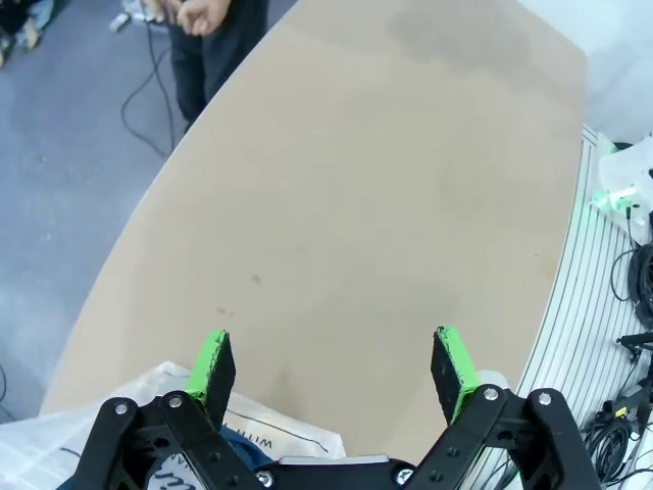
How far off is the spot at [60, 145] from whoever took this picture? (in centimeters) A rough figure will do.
131 centimeters
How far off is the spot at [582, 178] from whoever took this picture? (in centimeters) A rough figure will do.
74 centimeters
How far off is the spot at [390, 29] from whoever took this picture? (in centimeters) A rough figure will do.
57 centimeters
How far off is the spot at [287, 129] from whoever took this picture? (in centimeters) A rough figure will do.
50 centimeters
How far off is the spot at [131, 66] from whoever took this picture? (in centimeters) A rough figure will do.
142 centimeters
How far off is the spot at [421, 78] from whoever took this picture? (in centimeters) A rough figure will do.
55 centimeters
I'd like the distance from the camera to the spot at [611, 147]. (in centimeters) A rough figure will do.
78 centimeters
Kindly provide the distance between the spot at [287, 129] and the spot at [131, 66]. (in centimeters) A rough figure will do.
144 centimeters
